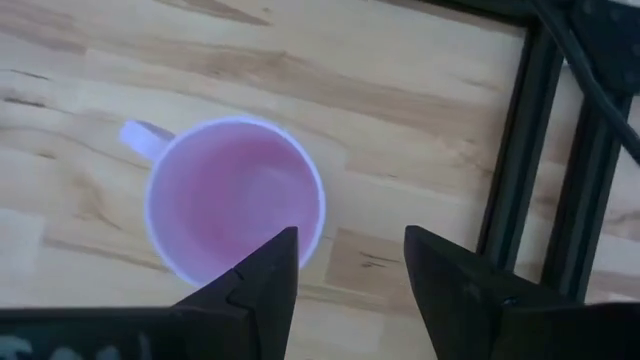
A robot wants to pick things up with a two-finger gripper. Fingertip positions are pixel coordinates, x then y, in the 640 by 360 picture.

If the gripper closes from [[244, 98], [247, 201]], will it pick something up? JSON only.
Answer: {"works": true}

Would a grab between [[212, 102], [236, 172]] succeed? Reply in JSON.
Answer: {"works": true}

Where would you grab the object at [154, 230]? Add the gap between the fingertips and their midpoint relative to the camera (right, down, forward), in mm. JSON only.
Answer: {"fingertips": [[133, 216], [263, 196]], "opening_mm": 80, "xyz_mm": [-74, 15, 197]}

